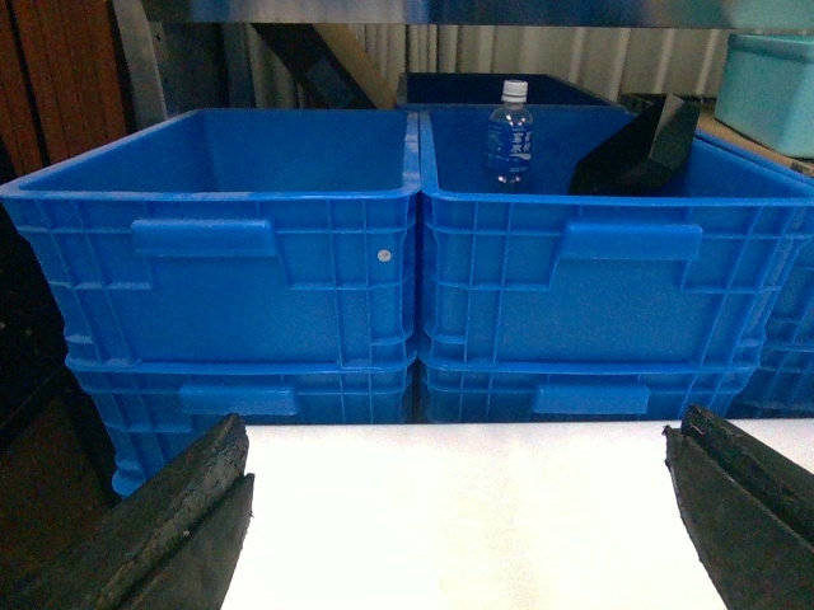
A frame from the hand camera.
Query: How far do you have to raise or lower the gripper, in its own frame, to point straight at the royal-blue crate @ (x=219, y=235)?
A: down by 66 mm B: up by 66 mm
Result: A
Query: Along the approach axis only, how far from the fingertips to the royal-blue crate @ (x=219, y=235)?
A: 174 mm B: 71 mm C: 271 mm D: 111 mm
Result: C
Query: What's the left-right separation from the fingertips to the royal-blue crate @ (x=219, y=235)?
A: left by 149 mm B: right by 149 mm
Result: A
